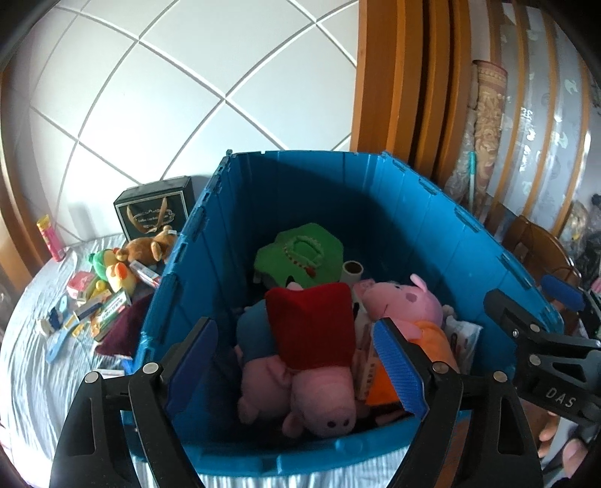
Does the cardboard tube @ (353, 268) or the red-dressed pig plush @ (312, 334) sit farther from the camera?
I'd go with the cardboard tube.

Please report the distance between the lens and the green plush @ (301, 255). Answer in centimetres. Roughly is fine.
50 centimetres from the camera.

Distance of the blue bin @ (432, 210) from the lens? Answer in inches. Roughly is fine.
14 inches or so.

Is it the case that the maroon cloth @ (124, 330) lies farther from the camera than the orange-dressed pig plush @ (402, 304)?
Yes

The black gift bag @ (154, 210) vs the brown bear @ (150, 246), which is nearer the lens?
The brown bear, I think.

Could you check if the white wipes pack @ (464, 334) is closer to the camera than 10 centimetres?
No

